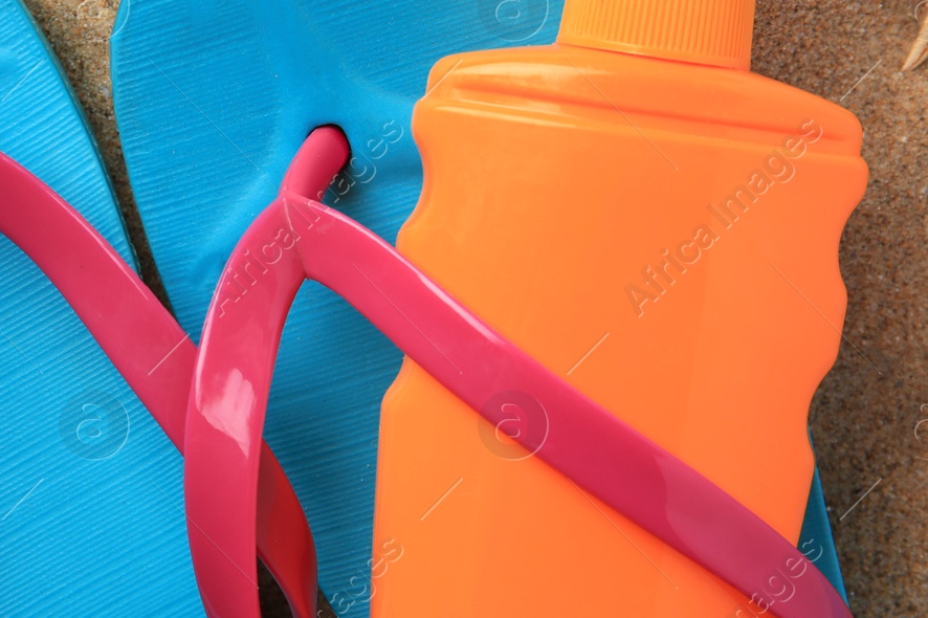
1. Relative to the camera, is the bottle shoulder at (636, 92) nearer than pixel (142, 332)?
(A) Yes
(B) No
A
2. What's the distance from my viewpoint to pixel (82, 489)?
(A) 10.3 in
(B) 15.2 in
A
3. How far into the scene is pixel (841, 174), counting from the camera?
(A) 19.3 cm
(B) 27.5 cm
A
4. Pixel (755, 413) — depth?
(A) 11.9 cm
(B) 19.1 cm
B
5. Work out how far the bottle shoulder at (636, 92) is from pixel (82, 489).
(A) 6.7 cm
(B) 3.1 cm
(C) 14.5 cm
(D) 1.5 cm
C
